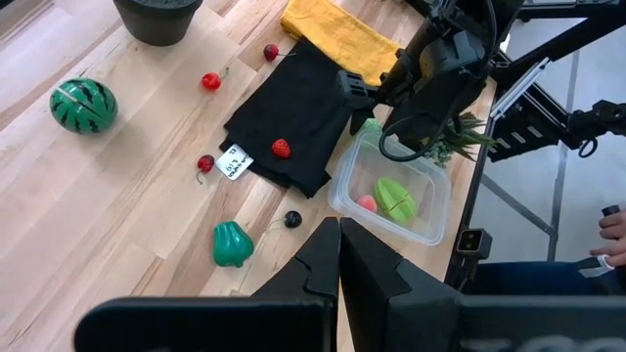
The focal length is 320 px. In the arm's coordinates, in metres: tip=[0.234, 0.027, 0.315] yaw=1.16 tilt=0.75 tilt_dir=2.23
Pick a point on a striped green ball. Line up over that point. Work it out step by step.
Striped green ball: pixel (83, 104)
Spot straight below the gripper: (220, 262)
Error right in the picture ≈ -0.160 m
Error up in the picture ≈ 0.159 m
Picture right, in the arm's axes = (cos(yaw), sin(yaw)) = (cos(1.16), sin(1.16)) = (0.399, 0.917)
Picture up, in the arm's axes = (-sin(yaw), cos(yaw)) = (-0.917, 0.399)
Move = error right × picture right + error up × picture up = -0.160 × (0.399, 0.917) + 0.159 × (-0.917, 0.399) = (-0.210, -0.083) m
Target = tip + move = (0.234, 0.027) + (-0.210, -0.083) = (0.024, -0.056) m
Distance to move = √((-0.210)² + (-0.083)²) = 0.226 m
Lined up before the move (within 0.02 m)? 0.226 ≥ 0.02, so no
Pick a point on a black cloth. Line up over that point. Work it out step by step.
Black cloth: pixel (294, 110)
Spot straight below the gripper: (220, 262)
Error right in the picture ≈ 0.096 m
Error up in the picture ≈ 0.231 m
Picture right, in the arm's axes = (cos(yaw), sin(yaw)) = (cos(1.16), sin(1.16)) = (0.399, 0.917)
Picture up, in the arm's axes = (-sin(yaw), cos(yaw)) = (-0.917, 0.399)
Move = error right × picture right + error up × picture up = 0.096 × (0.399, 0.917) + 0.231 × (-0.917, 0.399) = (-0.174, 0.180) m
Target = tip + move = (0.234, 0.027) + (-0.174, 0.180) = (0.060, 0.207) m
Distance to move = √((-0.174)² + 0.180²) = 0.250 m
Lined up before the move (within 0.02 m)? 0.250 ≥ 0.02, so no
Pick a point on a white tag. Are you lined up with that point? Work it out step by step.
White tag: pixel (236, 160)
Spot straight below the gripper: (220, 262)
Error right in the picture ≈ 0.013 m
Error up in the picture ≈ 0.139 m
Picture right, in the arm's axes = (cos(yaw), sin(yaw)) = (cos(1.16), sin(1.16)) = (0.399, 0.917)
Picture up, in the arm's axes = (-sin(yaw), cos(yaw)) = (-0.917, 0.399)
Move = error right × picture right + error up × picture up = 0.013 × (0.399, 0.917) + 0.139 × (-0.917, 0.399) = (-0.122, 0.067) m
Target = tip + move = (0.234, 0.027) + (-0.122, 0.067) = (0.112, 0.094) m
Distance to move = √((-0.122)² + 0.067²) = 0.139 m
Lined up (within 0.02 m)? 0.139 ≥ 0.02, so no
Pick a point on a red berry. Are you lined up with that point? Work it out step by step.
Red berry: pixel (281, 150)
Spot straight below the gripper: (220, 262)
Error right in the picture ≈ 0.072 m
Error up in the picture ≈ 0.158 m
Picture right, in the arm's axes = (cos(yaw), sin(yaw)) = (cos(1.16), sin(1.16)) = (0.399, 0.917)
Picture up, in the arm's axes = (-sin(yaw), cos(yaw)) = (-0.917, 0.399)
Move = error right × picture right + error up × picture up = 0.072 × (0.399, 0.917) + 0.158 × (-0.917, 0.399) = (-0.116, 0.129) m
Target = tip + move = (0.234, 0.027) + (-0.116, 0.129) = (0.118, 0.156) m
Distance to move = √((-0.116)² + 0.129²) = 0.173 m
Lined up (within 0.02 m)? 0.173 ≥ 0.02, so no
